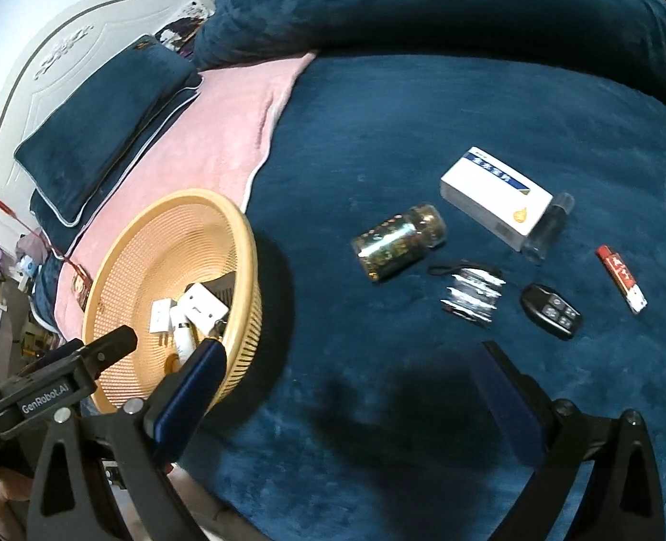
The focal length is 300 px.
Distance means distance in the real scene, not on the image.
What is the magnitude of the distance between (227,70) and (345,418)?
958mm

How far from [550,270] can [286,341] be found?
0.911ft

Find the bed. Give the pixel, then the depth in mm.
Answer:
(397, 127), 376 mm

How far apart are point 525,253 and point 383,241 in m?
0.145

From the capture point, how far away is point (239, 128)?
0.518 metres

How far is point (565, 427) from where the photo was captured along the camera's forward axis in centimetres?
5.3

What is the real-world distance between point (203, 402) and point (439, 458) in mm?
207

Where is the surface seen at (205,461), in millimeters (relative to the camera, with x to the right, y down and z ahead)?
(-148, 219, 263)

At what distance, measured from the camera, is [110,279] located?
1.050ft

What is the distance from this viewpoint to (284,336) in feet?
0.975

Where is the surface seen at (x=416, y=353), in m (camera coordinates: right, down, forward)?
(0.073, 0.074, 0.248)

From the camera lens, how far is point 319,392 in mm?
261

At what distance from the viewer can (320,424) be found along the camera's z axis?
24.7cm

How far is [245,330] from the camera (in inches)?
8.29

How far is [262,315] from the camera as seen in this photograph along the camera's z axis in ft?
1.038

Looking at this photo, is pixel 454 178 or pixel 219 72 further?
pixel 219 72

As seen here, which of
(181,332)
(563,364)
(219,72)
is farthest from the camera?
(219,72)

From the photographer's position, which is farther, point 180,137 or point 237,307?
point 180,137
